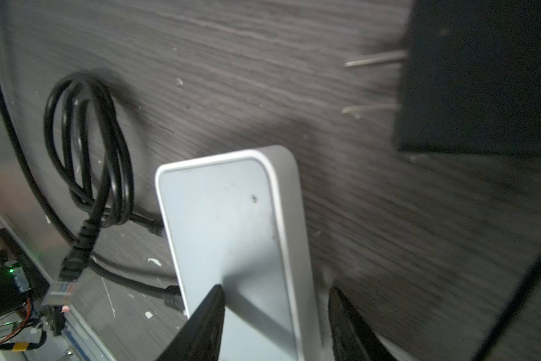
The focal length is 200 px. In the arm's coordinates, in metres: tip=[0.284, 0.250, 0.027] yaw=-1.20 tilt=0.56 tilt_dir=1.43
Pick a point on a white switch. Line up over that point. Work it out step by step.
White switch: at (232, 224)
Spot straight below the gripper: (275, 297)
Gap right in the picture ≈ -0.014 m
Gap up in the picture ≈ 0.036 m
Picture right, in the arm's axes = (cos(yaw), sin(yaw)) = (cos(-1.20), sin(-1.20)) = (0.362, -0.932)
Picture up, in the arm's axes = (-sin(yaw), cos(yaw)) = (0.932, 0.362)
Move = gap right × picture right + gap up × picture up = -0.014 × (0.362, -0.932) + 0.036 × (0.932, 0.362) = (0.028, 0.026) m
New position = tip + move = (0.284, 0.250) + (0.028, 0.026) = (0.312, 0.276) m
Distance to move = √(0.028² + 0.026²) = 0.038 m
Lined up already (within 0.02 m)? 0.038 ≥ 0.02, so no
